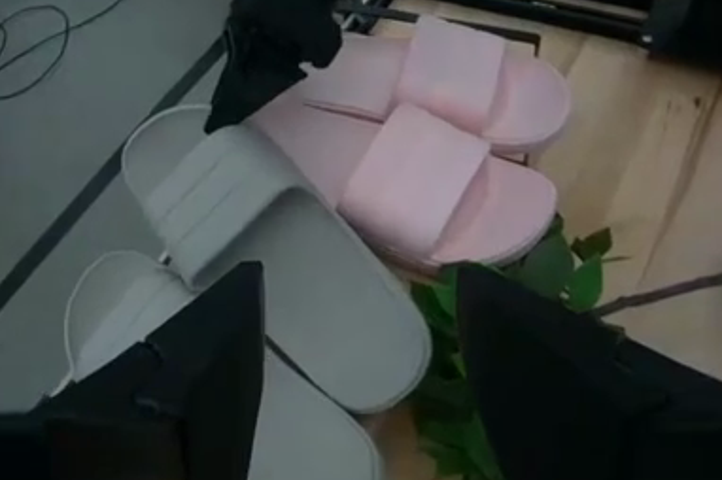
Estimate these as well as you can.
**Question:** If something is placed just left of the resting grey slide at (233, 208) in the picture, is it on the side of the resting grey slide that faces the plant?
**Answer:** no

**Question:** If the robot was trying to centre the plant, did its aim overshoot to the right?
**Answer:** no

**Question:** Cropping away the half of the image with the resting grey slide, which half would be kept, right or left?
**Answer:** right

